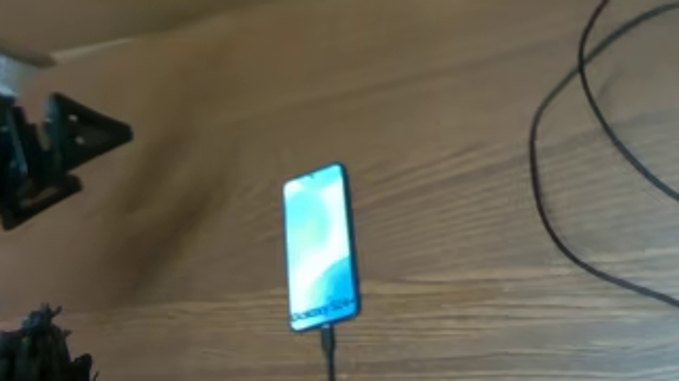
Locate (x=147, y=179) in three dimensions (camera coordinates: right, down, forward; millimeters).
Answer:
(-232, -16, 898)

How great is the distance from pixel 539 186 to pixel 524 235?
0.046m

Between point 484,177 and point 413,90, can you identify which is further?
point 413,90

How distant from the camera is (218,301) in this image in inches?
30.24

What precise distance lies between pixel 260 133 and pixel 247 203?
0.278 ft

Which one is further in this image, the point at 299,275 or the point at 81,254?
the point at 81,254

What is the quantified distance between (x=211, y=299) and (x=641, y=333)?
0.444 metres

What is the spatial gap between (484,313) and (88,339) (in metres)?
0.490

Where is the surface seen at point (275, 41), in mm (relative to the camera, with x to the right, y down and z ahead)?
(-77, -184, 855)

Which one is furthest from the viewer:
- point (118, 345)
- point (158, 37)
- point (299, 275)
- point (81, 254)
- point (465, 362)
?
point (158, 37)

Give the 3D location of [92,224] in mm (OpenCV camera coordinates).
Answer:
(-306, 39, 929)

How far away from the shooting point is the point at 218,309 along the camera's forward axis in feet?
2.504

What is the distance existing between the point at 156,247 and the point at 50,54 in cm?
41.7

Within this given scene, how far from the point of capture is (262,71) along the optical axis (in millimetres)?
849

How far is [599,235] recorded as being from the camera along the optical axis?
22.00 inches

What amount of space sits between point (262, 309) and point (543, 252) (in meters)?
0.297

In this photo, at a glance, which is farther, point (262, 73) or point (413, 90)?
point (262, 73)

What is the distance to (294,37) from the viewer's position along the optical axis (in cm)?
83.9

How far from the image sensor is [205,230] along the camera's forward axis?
81.4 centimetres

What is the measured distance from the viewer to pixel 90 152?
0.629 metres

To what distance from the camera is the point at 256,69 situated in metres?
0.858

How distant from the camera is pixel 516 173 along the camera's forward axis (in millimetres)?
619

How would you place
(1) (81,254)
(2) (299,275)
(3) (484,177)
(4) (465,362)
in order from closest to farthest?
(4) (465,362) → (3) (484,177) → (2) (299,275) → (1) (81,254)
